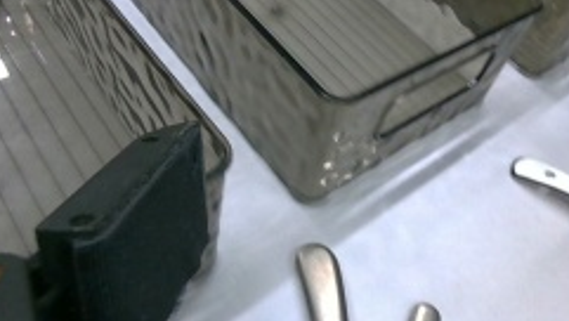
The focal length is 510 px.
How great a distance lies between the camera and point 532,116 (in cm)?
31.1

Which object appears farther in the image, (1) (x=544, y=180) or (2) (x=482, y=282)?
(1) (x=544, y=180)

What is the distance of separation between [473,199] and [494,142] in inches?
1.86

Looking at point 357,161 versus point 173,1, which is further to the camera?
point 173,1

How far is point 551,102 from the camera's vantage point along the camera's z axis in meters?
0.322

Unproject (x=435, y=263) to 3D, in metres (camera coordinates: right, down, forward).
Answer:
(0.073, 0.049, 0.243)

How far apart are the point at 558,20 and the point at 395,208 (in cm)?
16.7

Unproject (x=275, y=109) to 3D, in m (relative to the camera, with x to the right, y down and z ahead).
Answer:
(-0.004, -0.023, 0.230)

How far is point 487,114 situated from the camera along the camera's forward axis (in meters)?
0.307

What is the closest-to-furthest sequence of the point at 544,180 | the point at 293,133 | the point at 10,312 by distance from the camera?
the point at 10,312 → the point at 293,133 → the point at 544,180

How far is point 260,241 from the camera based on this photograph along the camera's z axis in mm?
240

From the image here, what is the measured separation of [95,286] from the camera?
6.8cm

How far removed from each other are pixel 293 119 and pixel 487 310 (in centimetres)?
12.5

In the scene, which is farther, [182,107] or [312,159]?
[312,159]

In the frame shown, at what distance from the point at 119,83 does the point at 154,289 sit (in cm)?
17.9

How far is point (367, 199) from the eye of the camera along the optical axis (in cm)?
26.0

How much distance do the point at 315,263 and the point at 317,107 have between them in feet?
0.242

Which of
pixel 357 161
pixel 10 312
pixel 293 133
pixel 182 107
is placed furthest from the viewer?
pixel 357 161

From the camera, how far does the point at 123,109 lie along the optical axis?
0.839 feet

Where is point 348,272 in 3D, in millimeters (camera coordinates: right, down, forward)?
(30, 51, 236)

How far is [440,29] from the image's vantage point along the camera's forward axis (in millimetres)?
319

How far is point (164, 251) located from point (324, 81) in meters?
0.231

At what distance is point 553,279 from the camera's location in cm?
24.4
